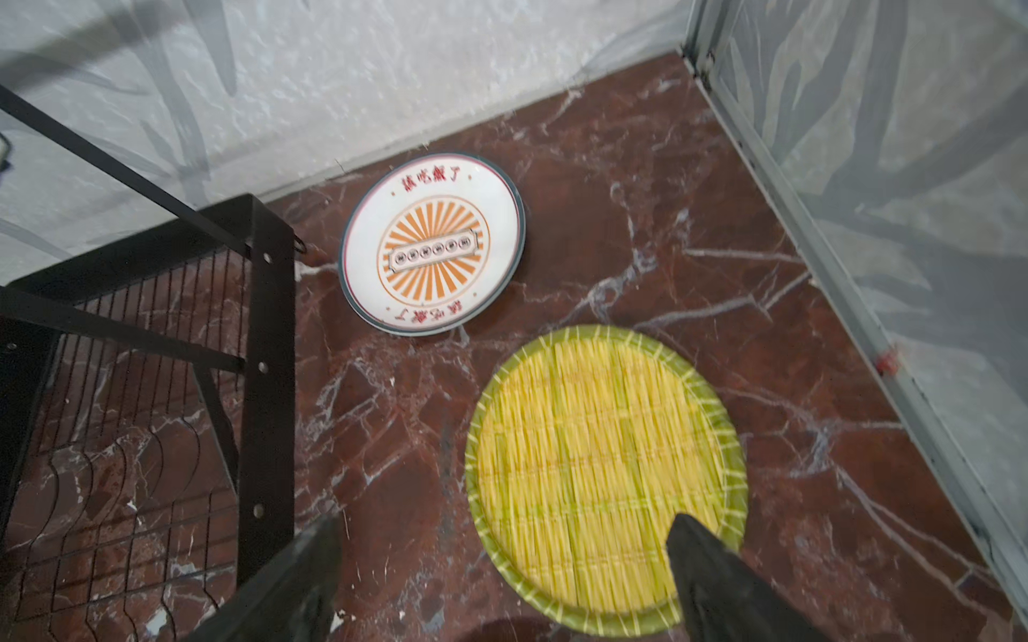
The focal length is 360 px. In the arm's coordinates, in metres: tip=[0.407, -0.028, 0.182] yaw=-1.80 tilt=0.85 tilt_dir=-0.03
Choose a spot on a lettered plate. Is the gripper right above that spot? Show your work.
Lettered plate: at (433, 239)
Going straight down, the gripper lands at: (559, 493)
Gap right in the picture ≈ -0.109 m
Gap up in the picture ≈ 0.210 m
Picture right, in the arm's axes = (cos(yaw), sin(yaw)) = (cos(-1.80), sin(-1.80)) = (-0.227, -0.974)
Picture up, in the arm's axes = (-sin(yaw), cos(yaw)) = (0.974, -0.227)
Move = gap right * picture right + gap up * picture up = -0.109 * (-0.227, -0.974) + 0.210 * (0.974, -0.227) = (0.229, 0.058) m
Goal = tip + move = (0.407, -0.028) + (0.229, 0.058) = (0.636, 0.030) m
Distance to move = sqrt(0.229^2 + 0.058^2) = 0.236 m
Lined up (within 0.02 m)? 0.236 >= 0.02, so no
